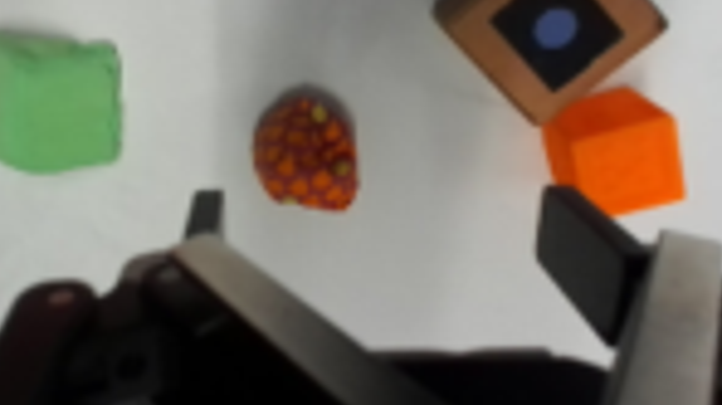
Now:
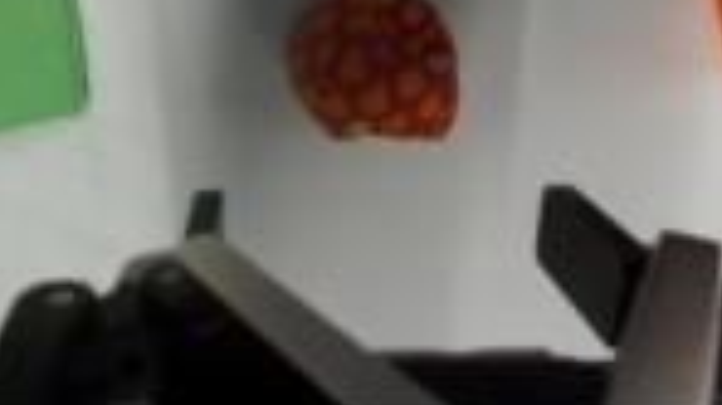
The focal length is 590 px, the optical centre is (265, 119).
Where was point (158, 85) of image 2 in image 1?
[168, 148]
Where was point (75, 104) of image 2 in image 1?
[112, 156]
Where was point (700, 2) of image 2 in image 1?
[532, 137]
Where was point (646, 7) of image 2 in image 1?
[496, 136]
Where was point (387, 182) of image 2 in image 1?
[316, 228]
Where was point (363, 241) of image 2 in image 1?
[297, 265]
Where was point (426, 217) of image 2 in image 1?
[341, 254]
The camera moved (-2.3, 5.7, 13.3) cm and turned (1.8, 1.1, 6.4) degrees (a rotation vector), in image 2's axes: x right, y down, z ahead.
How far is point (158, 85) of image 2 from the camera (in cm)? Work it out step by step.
In image 1: (168, 148)
Lens distortion: small
With the camera's turn undone = (168, 148) rotated by (-1.8, -1.1, -6.4) degrees = (161, 178)
Disparity in y = 178 - 85 = 93 px
Pixels from centre = 178 - 119 = 59 px
Depth = (focal length * move down - pixels from centre * move ahead) / disparity = (590 * 5.7 - 59 * 13.3) / 93 = (3363 - 784.7) / 93 = 2578.3 / 93 = 27.7 cm
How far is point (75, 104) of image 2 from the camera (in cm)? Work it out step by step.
In image 1: (112, 156)
Lens distortion: small
With the camera's turn undone = (112, 156) rotated by (-1.8, -1.1, -6.4) degrees = (106, 192)
Disparity in y = 192 - 104 = 88 px
Pixels from centre = 192 - 119 = 73 px
Depth = (focal length * move down - pixels from centre * move ahead) / disparity = (590 * 5.7 - 73 * 13.3) / 88 = (3363 - 970.9) / 88 = 2392.1 / 88 = 27.2 cm
